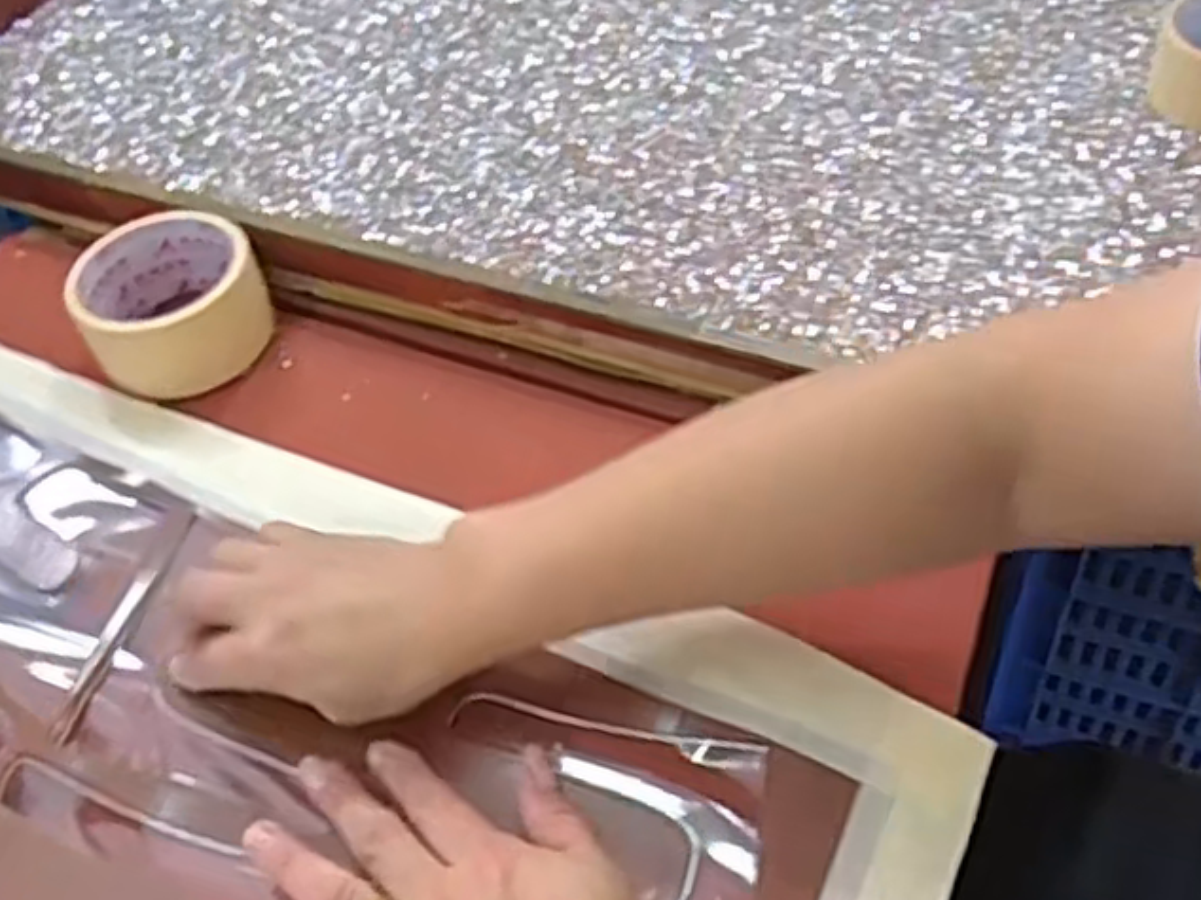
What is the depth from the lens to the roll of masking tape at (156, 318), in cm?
60.7
